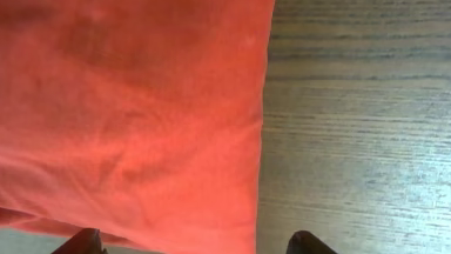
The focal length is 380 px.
Tell me the sideways offset of the red fabric @ (54, 77) relative to the end effector. [cm] Tell me briefly. Answer: It comes to 6.4 cm left.
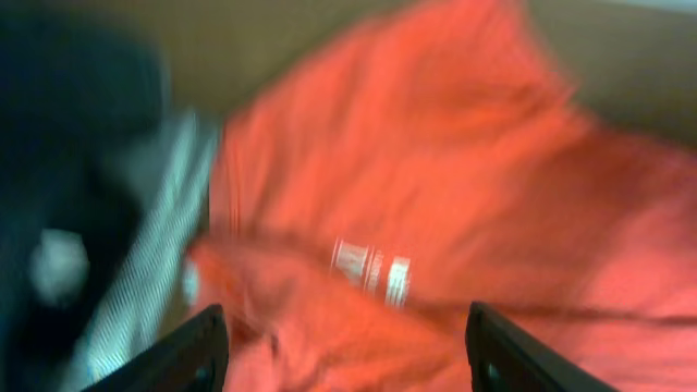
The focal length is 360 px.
Tell me the sideways offset of the cloth @ (425, 191) relative to the end effector. [cm] Tell me briefly. Answer: It comes to 6.8 cm right.
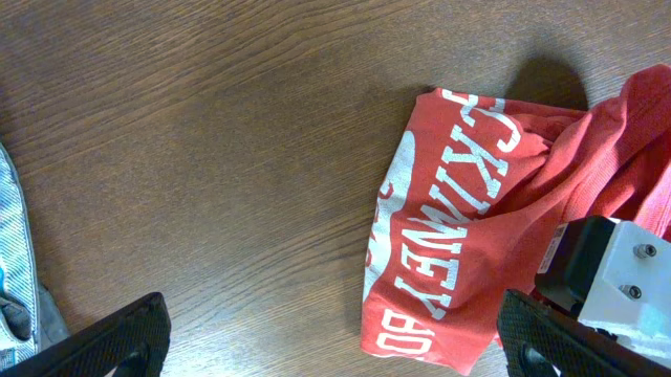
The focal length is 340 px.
Tell me the sideways offset of the red fabric @ (509, 168) relative to the end effector. [cm] Tell me briefly. Answer: It comes to 11.9 cm right.
